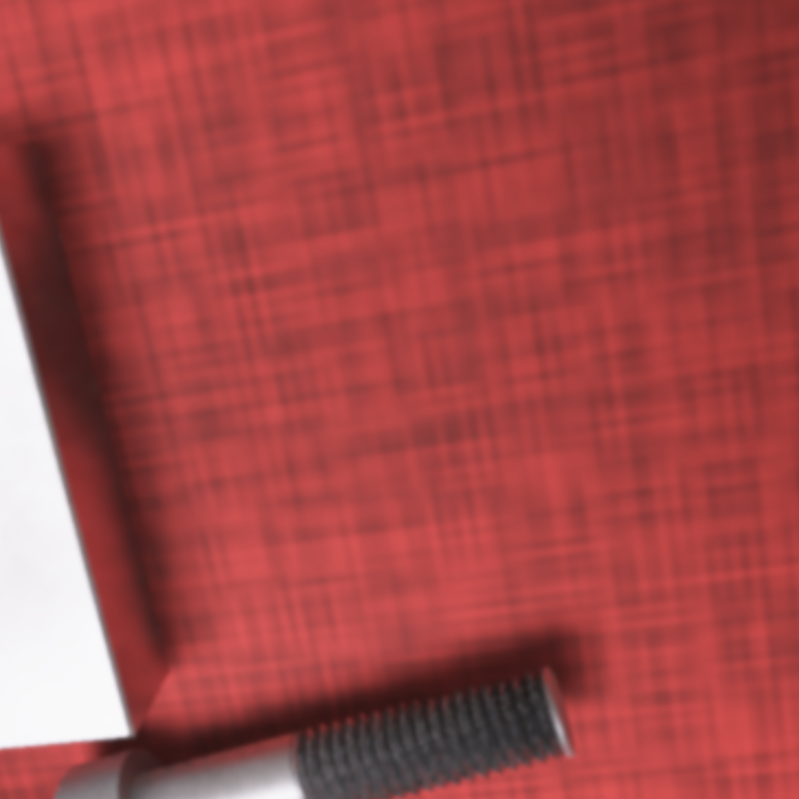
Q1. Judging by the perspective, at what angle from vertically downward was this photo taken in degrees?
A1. about 15°

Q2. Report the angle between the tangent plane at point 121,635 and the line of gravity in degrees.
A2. about 0°

